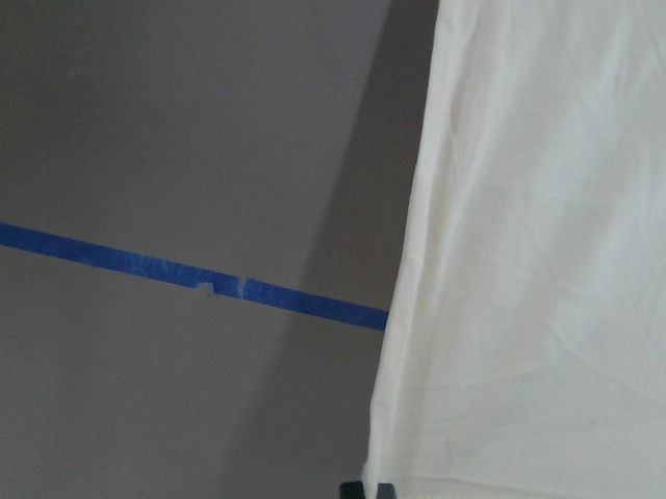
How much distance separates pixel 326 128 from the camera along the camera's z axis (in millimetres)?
218

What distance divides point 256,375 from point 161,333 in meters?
0.049

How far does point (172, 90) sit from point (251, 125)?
0.122 ft

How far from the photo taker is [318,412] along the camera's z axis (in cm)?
23.6

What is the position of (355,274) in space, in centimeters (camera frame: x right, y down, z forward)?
(1.0, 1.1, 22.8)

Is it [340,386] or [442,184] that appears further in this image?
[340,386]

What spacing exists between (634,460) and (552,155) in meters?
0.155

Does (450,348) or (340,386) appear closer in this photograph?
(450,348)

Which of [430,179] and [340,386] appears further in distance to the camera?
[340,386]

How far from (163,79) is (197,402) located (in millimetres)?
150

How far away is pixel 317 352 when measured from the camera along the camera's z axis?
9.13 inches

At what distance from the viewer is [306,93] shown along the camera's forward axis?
0.708 ft

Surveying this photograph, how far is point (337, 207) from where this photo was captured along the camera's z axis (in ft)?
0.732

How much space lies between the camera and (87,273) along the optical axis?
22.2 centimetres

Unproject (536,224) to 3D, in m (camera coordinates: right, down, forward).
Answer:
(0.092, -0.013, 0.218)

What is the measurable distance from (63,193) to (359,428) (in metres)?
0.177

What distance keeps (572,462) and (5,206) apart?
0.290 m

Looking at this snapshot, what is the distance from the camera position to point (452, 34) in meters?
0.210

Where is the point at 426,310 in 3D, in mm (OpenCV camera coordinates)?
(41, 26, 214)

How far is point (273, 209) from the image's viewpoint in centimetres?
22.3

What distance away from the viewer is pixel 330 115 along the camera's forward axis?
217mm
